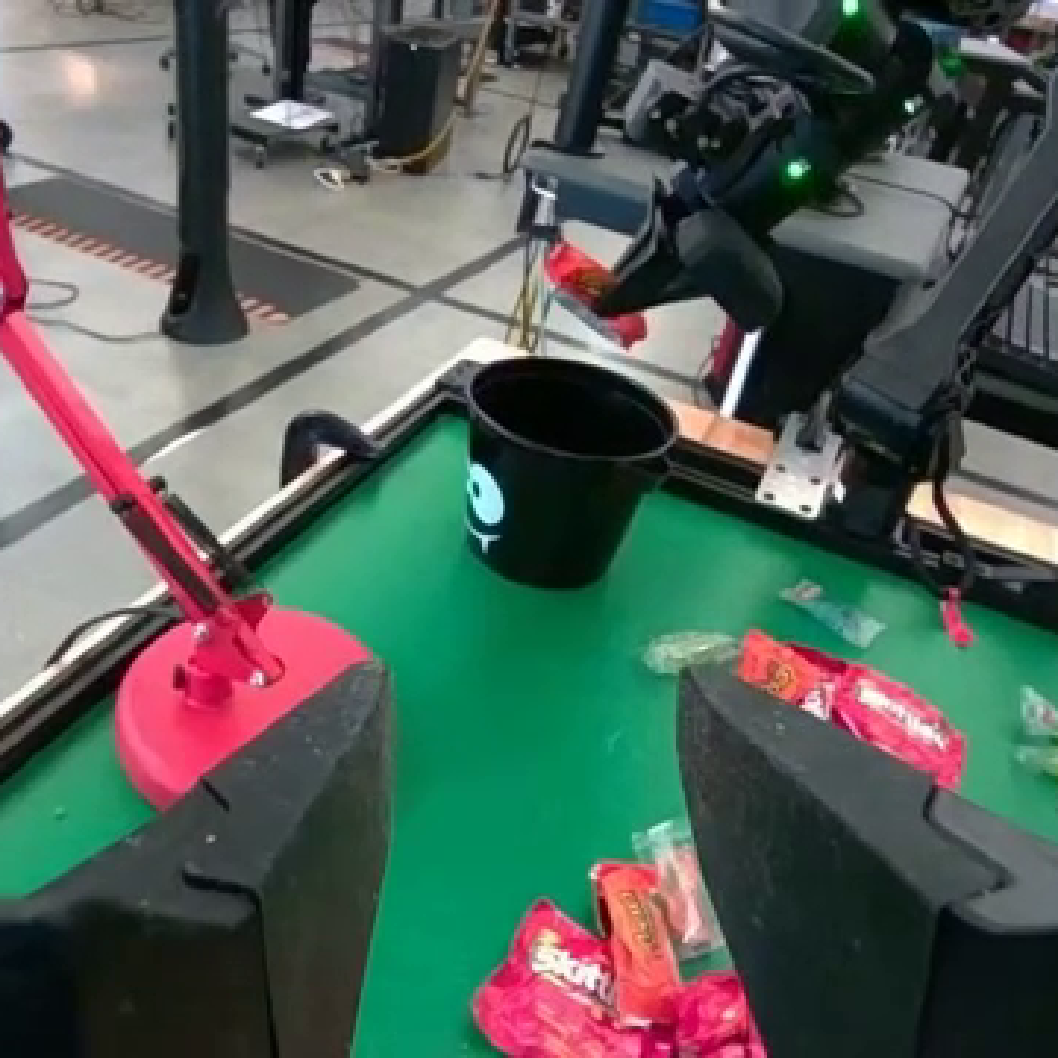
> Any idea how wide the black bucket near column 571, row 427 is?
Around 12.6 centimetres.
> What distance separates the black bucket near column 571, row 427 from the red candy bag near column 630, row 912?
Around 38.2 centimetres.
